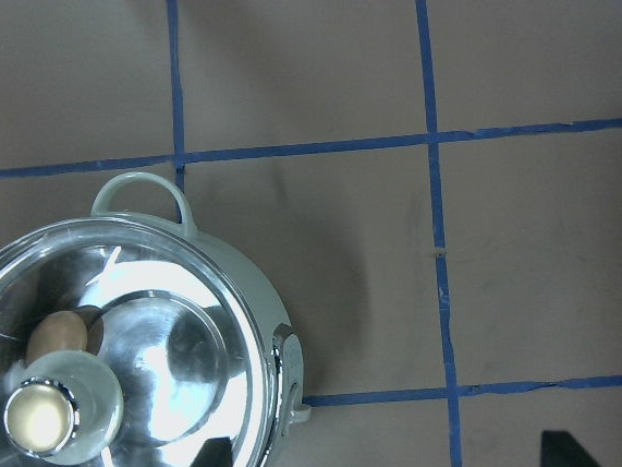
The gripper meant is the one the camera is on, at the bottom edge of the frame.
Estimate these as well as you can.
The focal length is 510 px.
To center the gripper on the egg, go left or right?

Left.

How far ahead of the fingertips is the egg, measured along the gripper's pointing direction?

24.6 centimeters.

